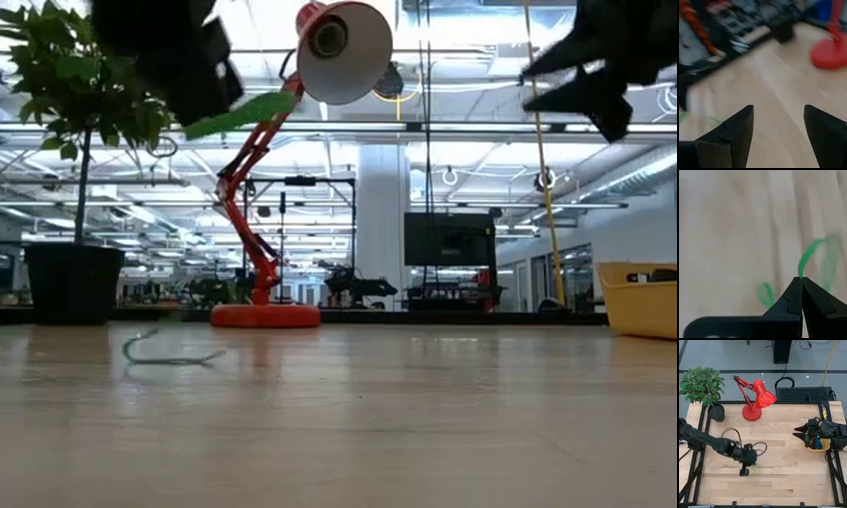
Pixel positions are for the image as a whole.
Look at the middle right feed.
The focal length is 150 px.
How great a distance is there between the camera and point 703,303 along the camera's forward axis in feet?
0.722

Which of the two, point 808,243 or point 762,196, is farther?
point 762,196

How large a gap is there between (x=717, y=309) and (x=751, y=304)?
0.045 meters

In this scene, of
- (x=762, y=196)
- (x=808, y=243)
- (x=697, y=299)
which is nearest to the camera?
(x=697, y=299)

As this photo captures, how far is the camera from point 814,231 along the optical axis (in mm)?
250

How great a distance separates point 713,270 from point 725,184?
15.1 cm

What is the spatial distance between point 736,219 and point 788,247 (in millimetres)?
96

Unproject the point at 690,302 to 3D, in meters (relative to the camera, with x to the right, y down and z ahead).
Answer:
(-0.097, 0.066, 0.221)

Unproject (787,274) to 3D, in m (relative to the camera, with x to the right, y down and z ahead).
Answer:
(0.039, 0.032, 0.231)

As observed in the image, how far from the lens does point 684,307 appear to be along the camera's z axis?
21.9 cm

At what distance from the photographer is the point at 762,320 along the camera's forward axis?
35 millimetres

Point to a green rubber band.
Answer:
(807,258)

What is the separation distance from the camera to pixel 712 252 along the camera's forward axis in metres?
0.240

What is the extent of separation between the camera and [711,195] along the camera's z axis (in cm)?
26.6

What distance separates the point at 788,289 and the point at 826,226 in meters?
0.208

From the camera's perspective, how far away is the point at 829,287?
22.5 centimetres

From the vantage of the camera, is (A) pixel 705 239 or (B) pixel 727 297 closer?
(B) pixel 727 297

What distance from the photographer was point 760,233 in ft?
0.816
